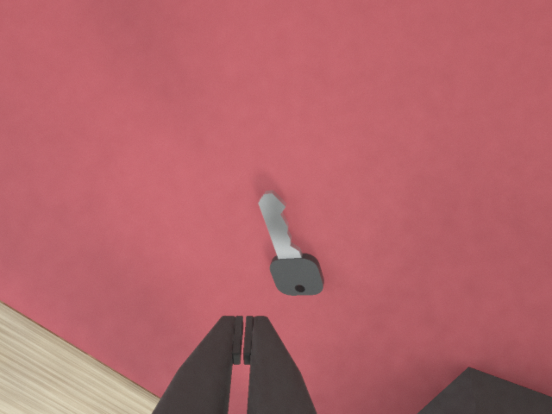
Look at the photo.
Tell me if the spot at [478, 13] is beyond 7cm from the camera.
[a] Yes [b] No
[a]

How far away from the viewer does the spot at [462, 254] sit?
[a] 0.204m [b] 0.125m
[b]

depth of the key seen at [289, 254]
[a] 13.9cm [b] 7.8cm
[a]

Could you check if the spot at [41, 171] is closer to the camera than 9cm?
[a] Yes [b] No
[b]

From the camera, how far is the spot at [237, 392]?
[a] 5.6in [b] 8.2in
[b]

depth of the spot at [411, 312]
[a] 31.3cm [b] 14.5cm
[b]

